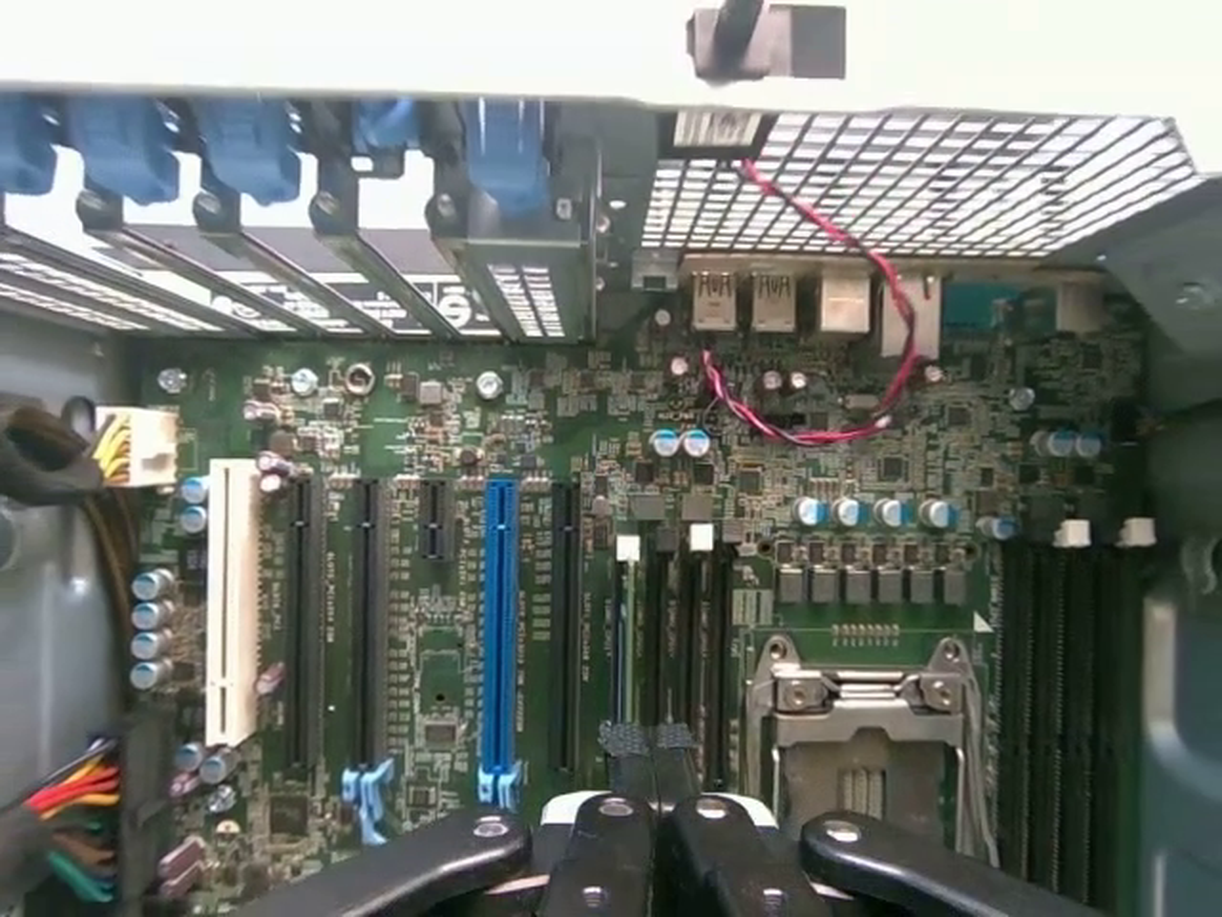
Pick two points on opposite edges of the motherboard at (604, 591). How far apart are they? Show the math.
Actual span ≈ 27.1 cm
Edge pixels: (149, 626), (1000, 561)
Apparent span = √((1000 - 149)² + (626 - 561)²) = 853 px
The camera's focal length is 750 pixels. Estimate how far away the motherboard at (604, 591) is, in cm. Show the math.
Distance from the camera = focal length · actual span / apparent span = 750 · 27.1 / 853 = 23.8 cm
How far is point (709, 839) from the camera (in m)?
0.091
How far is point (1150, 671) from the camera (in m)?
0.243
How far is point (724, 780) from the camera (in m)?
0.238
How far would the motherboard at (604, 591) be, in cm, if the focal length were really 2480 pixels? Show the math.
Distance from the camera = focal length · actual span / apparent span = 2480 · 27.1 / 853 = 78.8 cm
